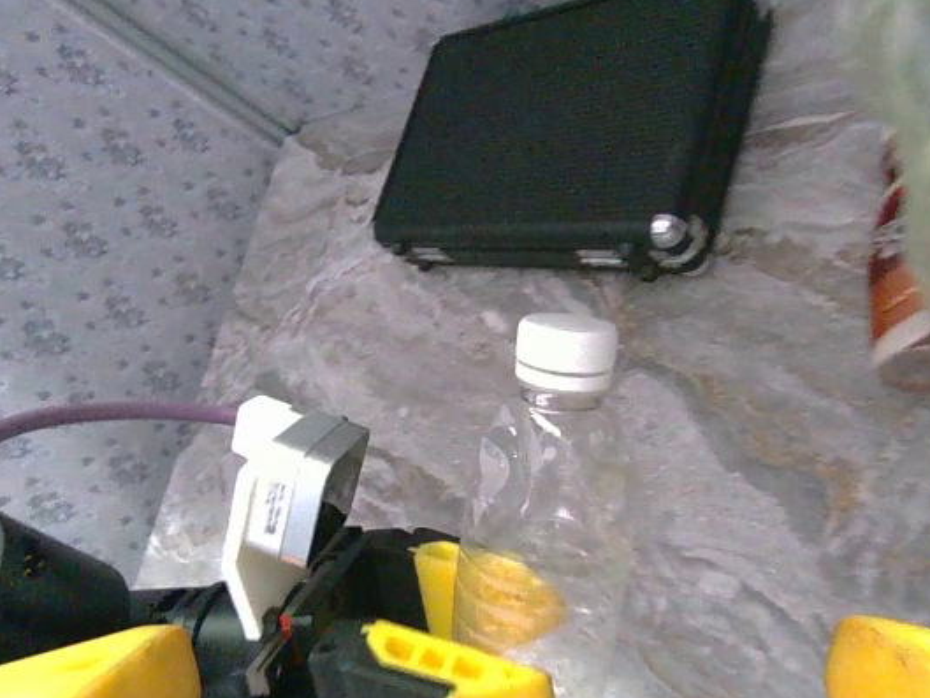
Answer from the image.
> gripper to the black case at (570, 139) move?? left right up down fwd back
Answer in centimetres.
Approximately 5 cm right, 3 cm up and 44 cm forward.
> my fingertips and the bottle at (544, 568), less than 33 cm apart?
yes
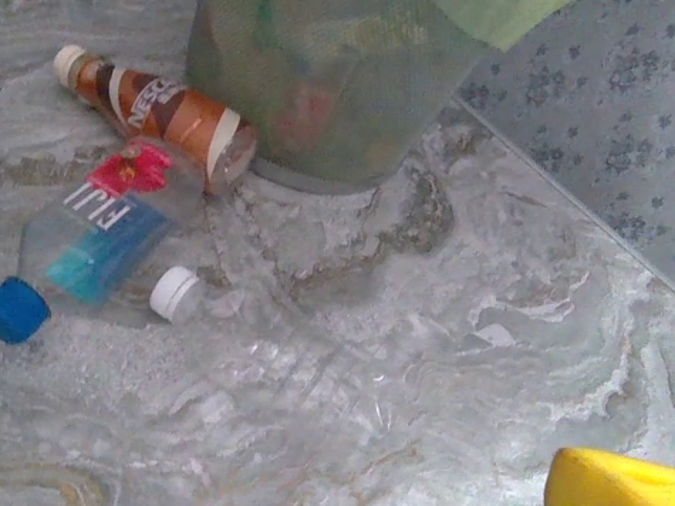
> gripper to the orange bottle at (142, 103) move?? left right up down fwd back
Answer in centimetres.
Approximately 8 cm left, 1 cm up and 32 cm forward.
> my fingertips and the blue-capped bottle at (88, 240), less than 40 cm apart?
yes
